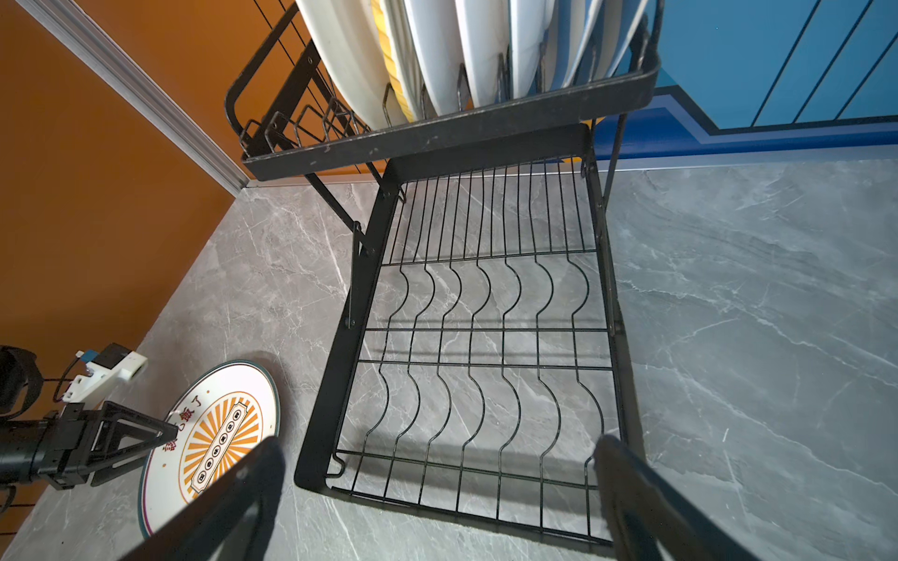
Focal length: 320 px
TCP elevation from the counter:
251 millimeters
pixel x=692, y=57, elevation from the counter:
104 millimeters
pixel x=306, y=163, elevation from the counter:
242 millimeters
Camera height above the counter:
354 millimeters
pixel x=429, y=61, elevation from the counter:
277 millimeters
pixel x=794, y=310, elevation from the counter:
0 millimeters
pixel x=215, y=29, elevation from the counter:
248 millimeters
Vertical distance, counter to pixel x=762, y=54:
98 millimeters
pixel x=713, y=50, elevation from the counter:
108 millimeters
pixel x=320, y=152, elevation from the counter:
246 millimeters
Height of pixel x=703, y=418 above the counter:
0 millimeters
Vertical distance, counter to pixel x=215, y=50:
226 millimeters
